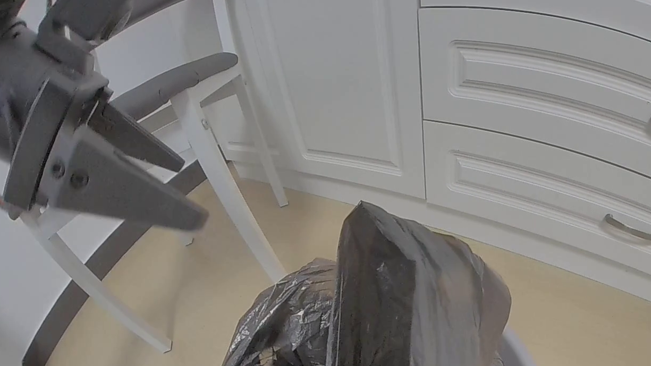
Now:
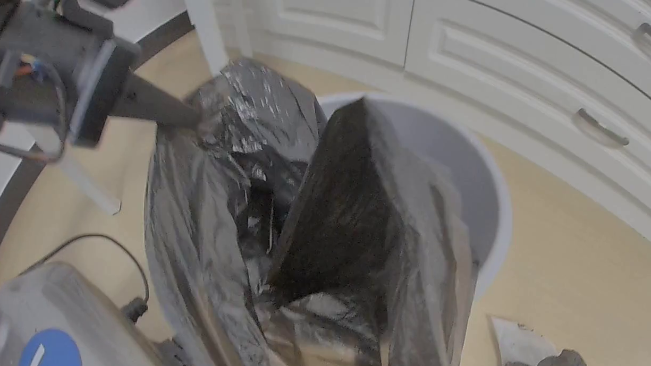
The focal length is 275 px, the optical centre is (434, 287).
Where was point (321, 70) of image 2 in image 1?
[349, 205]
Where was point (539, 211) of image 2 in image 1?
[582, 325]
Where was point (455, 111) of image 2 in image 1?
[481, 234]
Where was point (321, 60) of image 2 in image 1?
[347, 196]
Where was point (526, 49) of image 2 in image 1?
[540, 167]
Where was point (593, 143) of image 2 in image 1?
[625, 245]
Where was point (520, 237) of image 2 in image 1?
[565, 361]
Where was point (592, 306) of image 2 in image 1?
out of view
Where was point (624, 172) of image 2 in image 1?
out of view
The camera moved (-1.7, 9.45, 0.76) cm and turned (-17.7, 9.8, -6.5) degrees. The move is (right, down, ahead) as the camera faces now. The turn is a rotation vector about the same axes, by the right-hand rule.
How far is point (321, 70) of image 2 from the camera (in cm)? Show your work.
In image 1: (349, 205)
Lens distortion: too large to triangulate
Estimated depth ≈ 55.1 cm
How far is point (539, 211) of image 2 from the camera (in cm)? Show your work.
In image 1: (582, 325)
Lens distortion: too large to triangulate
Estimated depth ≈ 52.0 cm
